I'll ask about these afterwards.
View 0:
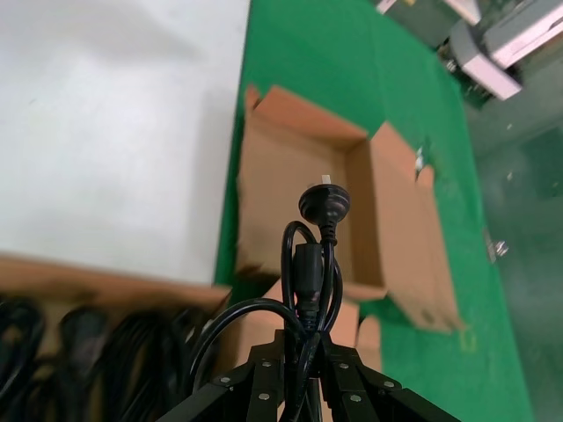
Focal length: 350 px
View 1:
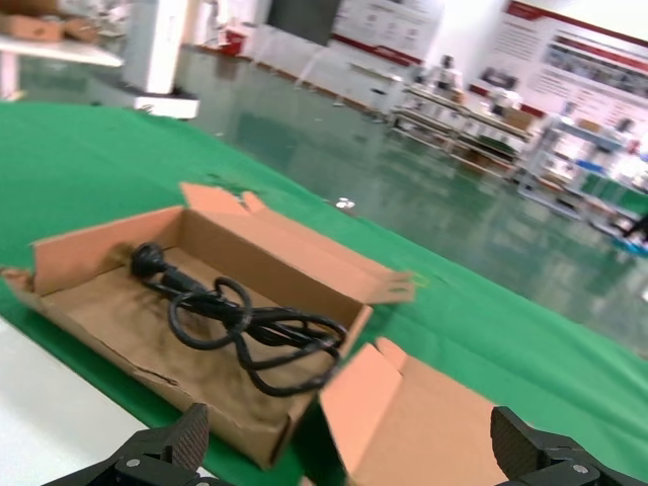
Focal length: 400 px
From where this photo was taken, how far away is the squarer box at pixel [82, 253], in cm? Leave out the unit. 34.5
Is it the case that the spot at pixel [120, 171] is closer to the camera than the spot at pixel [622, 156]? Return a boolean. true
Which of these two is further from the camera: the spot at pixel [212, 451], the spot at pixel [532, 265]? spot at pixel [532, 265]
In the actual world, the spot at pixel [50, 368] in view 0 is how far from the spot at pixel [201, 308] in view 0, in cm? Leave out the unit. 11.9
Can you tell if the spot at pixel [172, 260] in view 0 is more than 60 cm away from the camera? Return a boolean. false
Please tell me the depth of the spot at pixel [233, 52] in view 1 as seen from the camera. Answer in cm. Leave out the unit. 631.8
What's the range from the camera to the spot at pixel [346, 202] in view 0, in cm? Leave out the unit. 17.8
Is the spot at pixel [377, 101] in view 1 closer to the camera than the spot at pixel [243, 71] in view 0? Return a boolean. false
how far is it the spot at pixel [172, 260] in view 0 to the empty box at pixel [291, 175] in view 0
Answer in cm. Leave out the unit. 20.3
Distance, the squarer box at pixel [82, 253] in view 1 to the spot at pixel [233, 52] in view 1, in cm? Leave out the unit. 685.3
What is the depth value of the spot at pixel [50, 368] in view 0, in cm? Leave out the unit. 25.4
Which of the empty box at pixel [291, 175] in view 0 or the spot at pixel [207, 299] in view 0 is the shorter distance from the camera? spot at pixel [207, 299] in view 0
